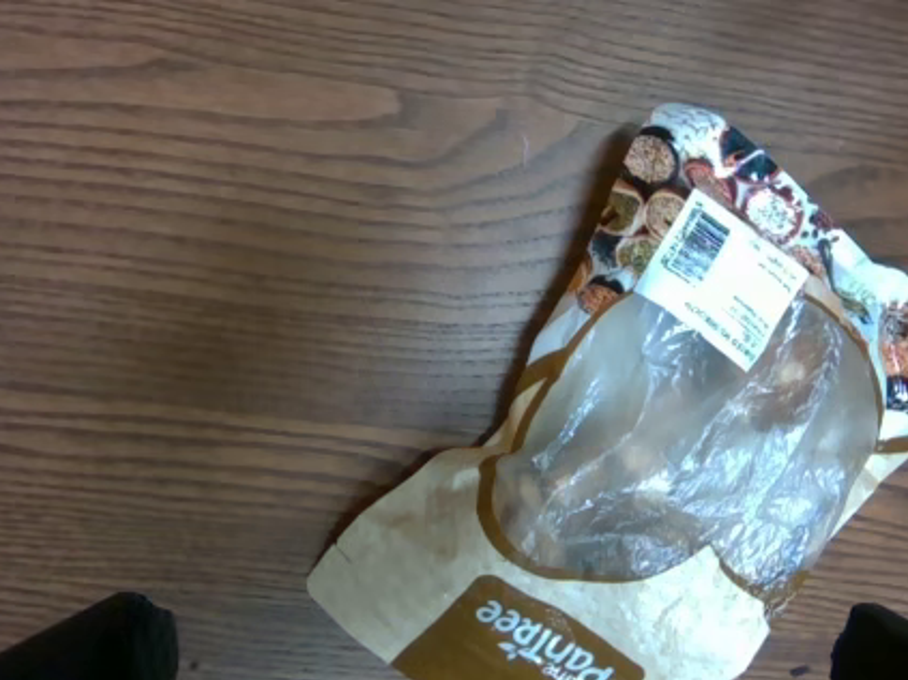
What is the forward (approach-axis) distance from the jaw tips to the barcode? Answer in cm.
approximately 14.4 cm
What three-part shift, in the hand's frame, reaches the white label at (x=722, y=279)? Answer in cm.
right: 7.0 cm / up: 0.7 cm / forward: 13.9 cm
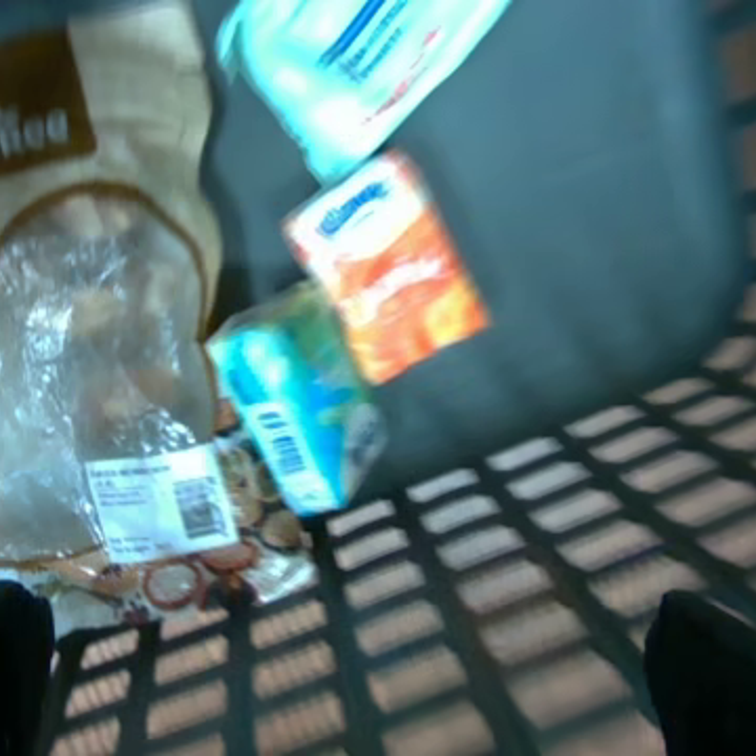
What is the forward (approach-axis) distance from the jaw tips to the orange-and-white packet? Answer in cm.
approximately 18.0 cm
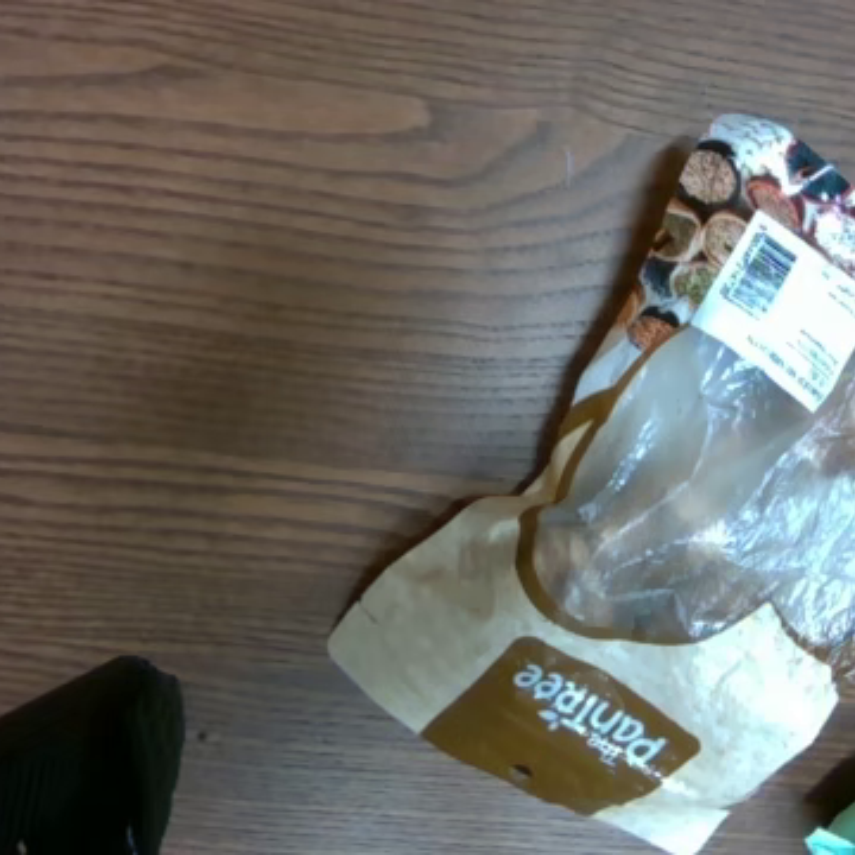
What is the forward (approach-axis) distance from the jaw tips to the snack bag at (x=613, y=632)? Answer in cm.
approximately 10.4 cm
